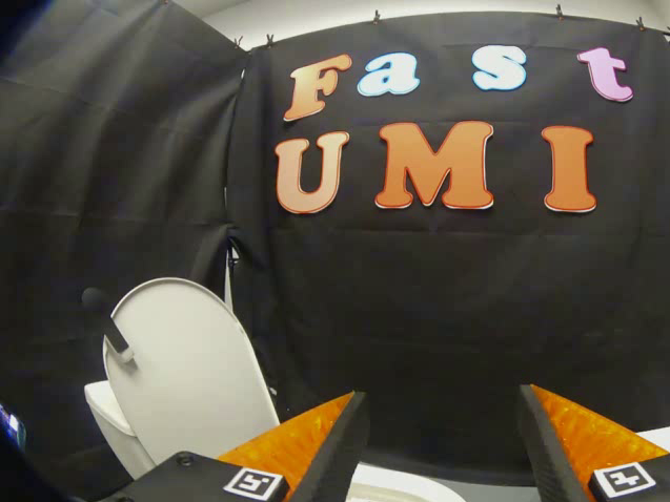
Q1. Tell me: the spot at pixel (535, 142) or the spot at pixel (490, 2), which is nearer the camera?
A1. spot at pixel (535, 142)

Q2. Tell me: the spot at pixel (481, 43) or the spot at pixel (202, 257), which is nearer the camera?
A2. spot at pixel (481, 43)

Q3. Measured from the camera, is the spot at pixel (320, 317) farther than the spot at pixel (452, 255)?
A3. Yes

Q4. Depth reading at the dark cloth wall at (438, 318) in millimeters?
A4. 1078

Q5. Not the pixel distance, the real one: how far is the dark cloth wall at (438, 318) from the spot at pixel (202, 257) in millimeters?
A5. 993

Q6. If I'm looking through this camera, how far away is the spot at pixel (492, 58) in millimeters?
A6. 981

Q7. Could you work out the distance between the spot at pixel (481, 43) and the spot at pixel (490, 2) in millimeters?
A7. 426

